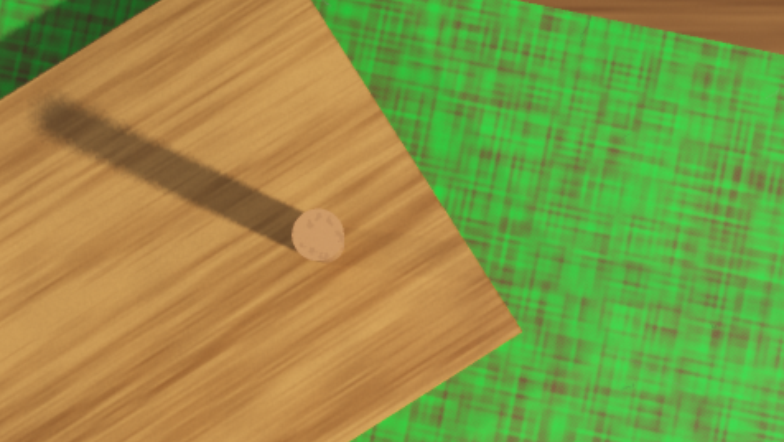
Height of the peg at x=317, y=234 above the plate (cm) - 6.7 cm
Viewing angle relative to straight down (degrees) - 4 deg
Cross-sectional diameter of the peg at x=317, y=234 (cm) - 0.9 cm
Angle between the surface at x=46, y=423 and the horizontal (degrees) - 0 deg
